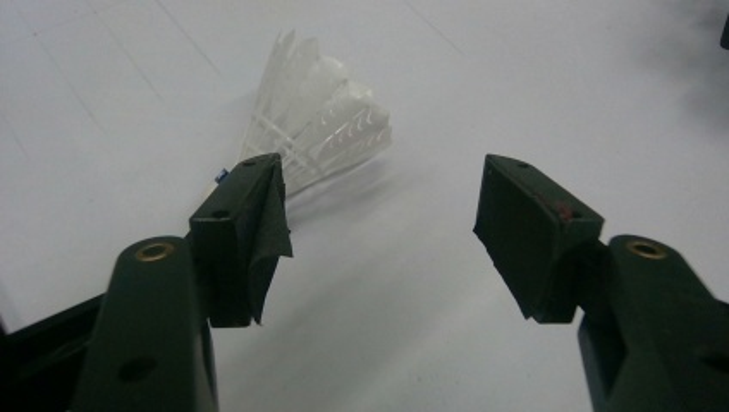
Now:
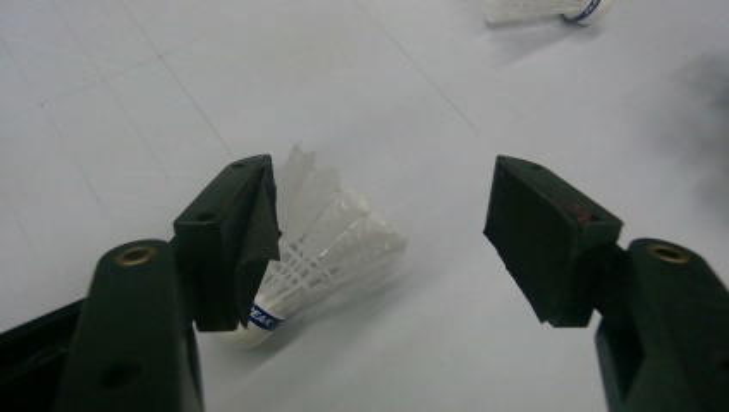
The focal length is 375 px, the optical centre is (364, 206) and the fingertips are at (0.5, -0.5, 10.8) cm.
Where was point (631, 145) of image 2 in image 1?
[616, 63]
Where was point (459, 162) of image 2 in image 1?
[444, 79]
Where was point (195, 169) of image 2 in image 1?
[185, 88]
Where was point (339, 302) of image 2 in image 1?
[328, 203]
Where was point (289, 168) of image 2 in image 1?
[272, 55]
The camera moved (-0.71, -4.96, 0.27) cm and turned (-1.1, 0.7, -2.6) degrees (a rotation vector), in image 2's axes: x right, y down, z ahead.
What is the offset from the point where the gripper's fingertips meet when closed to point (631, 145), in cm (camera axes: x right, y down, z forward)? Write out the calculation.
Same point in image 1: (616, 63)
Lens distortion: small
Corrected for the turn = (616, 63) rotated by (1.1, -0.7, 2.6) degrees = (618, 67)
Disparity in y = 67 - 145 = -78 px
Pixels from centre = 67 - 206 = -139 px
Depth = (focal length · move down - pixels from centre · move ahead) / disparity = (375 · (-4.96) - (-139) · 0.27) / (-78) = (-1860 - (-37.53)) / (-78) = -1822.47 / (-78) = 23.4 cm
Right of the camera ≈ 16.9 cm
Down from the camera ≈ -3.9 cm
From the fingertips = (right, down, depth) - fingertips = (16.9, -3.9, 23.4) - (0.5, -0.5, 10.8) = (16.4, -3.4, 12.6) cm
Between the fingers? no
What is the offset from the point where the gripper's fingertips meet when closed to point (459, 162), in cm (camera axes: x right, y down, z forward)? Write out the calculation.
Same point in image 1: (444, 79)
Lens distortion: small
Corrected for the turn = (444, 79) rotated by (1.1, -0.7, 2.6) degrees = (446, 75)
Disparity in y = 75 - 162 = -87 px
Pixels from centre = 75 - 206 = -131 px
Depth = (focal length · move down - pixels from centre · move ahead) / disparity = (375 · (-4.96) - (-131) · 0.27) / (-87) = (-1860 - (-35.37)) / (-87) = -1824.63 / (-87) = 21.0 cm
Right of the camera = (x - centre x) · depth / focal length = (459 - 364) · 21.0 / 375 = 5.3 cm
Down from the camera = (y - centre y) · depth / focal length = (162 - 206) · 21.0 / 375 = -2.5 cm
From the fingertips = (right, down, depth) - fingertips = (5.3, -2.5, 21.0) - (0.5, -0.5, 10.8) = (4.8, -2.0, 10.2) cm
Between the fingers? no
